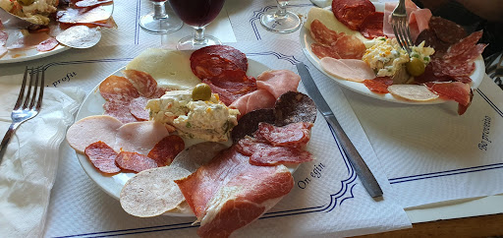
The Euclidean distance from the pink ham slice at <267, 90> to the slice of salami at <280, 156> measures 11 cm.
